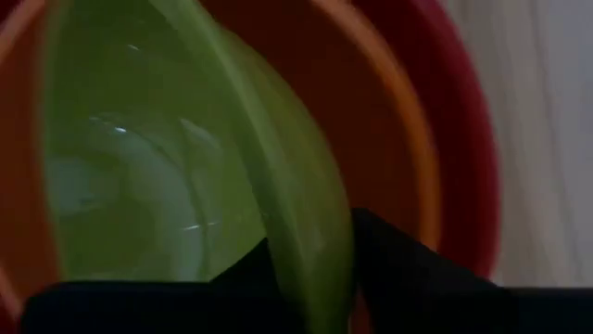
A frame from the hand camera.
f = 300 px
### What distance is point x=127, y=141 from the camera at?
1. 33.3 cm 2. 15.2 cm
2

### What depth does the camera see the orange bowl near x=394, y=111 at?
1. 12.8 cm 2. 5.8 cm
1

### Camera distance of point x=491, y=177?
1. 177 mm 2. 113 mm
2

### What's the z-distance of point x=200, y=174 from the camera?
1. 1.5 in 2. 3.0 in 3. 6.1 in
3

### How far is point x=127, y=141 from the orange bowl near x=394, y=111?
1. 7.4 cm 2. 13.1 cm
2

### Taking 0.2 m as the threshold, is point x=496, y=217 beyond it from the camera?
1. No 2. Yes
1

